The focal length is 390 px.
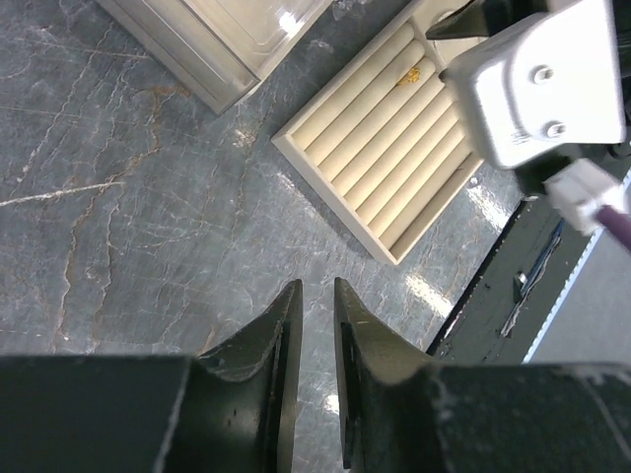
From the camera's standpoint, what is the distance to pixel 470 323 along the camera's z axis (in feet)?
1.256

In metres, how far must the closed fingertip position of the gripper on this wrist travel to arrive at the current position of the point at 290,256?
0.148

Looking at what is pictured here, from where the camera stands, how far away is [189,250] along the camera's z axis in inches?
10.37

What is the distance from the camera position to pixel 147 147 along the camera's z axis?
0.803 feet

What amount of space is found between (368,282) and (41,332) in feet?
0.758

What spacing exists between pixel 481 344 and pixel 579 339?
168 mm

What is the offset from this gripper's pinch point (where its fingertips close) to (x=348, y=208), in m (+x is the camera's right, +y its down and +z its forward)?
(0.021, -0.040, 0.129)

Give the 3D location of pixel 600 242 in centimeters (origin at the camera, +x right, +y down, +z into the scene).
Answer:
(33.6, 0.6, 45.9)

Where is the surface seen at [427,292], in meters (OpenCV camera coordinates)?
(0.098, 0.050, 0.357)

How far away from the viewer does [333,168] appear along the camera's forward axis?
11.28 inches

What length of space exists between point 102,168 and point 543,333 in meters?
0.458

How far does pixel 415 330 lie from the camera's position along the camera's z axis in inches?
14.04

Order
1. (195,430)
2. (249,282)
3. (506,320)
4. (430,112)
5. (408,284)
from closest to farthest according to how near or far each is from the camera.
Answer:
(195,430), (249,282), (430,112), (408,284), (506,320)

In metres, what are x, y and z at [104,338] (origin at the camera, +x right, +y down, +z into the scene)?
(-0.140, 0.065, 0.247)

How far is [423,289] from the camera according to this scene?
0.355 m

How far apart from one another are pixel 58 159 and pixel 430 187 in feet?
0.873

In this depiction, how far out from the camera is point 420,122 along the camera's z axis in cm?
31.4

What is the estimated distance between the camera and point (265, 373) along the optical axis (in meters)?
0.065

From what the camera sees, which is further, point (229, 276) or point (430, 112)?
point (430, 112)

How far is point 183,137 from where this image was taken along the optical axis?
0.253 metres

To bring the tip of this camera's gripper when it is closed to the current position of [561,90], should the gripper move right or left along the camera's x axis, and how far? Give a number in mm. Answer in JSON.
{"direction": "right", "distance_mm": 78}

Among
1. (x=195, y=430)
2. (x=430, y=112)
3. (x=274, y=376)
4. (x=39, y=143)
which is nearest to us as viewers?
(x=195, y=430)

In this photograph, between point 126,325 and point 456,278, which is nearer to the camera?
point 126,325

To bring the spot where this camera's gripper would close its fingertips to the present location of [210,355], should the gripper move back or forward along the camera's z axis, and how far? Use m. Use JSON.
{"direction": "back", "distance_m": 0.070}

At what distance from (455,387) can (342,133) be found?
27.0 centimetres

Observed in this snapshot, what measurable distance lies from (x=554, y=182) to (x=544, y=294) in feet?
1.126

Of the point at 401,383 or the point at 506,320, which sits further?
the point at 506,320
